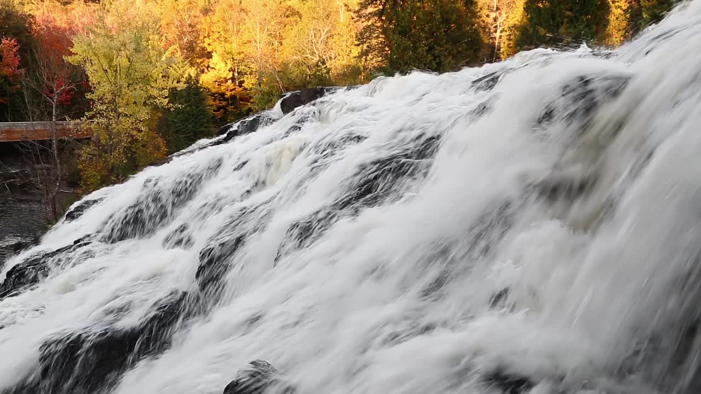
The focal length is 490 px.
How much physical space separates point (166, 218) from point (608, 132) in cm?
596

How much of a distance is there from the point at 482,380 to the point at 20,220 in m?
16.8

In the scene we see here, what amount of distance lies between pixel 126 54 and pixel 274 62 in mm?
8756

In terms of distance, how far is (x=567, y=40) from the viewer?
11031 mm

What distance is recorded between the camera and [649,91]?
2748 mm

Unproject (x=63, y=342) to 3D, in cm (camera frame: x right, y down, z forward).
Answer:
(-243, 123, 414)

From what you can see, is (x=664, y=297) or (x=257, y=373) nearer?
(x=664, y=297)

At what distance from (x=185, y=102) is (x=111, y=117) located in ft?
13.8

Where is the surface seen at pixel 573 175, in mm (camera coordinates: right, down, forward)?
(1304, -126, 2863)

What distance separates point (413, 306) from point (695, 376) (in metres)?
1.37

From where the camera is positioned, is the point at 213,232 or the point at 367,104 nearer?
the point at 213,232

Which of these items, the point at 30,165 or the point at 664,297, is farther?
the point at 30,165

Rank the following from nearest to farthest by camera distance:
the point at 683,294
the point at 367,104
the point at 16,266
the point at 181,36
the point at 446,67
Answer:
the point at 683,294, the point at 16,266, the point at 367,104, the point at 446,67, the point at 181,36

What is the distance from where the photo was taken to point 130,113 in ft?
55.9

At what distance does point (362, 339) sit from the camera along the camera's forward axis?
277 cm

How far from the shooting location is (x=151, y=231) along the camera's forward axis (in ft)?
22.8

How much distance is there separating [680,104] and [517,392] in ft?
5.48

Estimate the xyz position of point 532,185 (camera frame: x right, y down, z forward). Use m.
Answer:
(1.13, -0.07, 3.04)

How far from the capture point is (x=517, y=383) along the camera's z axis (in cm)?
214

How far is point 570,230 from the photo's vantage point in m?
2.64

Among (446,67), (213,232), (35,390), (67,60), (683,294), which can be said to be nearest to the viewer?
(683,294)

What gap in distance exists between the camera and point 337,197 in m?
4.46

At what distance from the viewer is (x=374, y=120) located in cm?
657
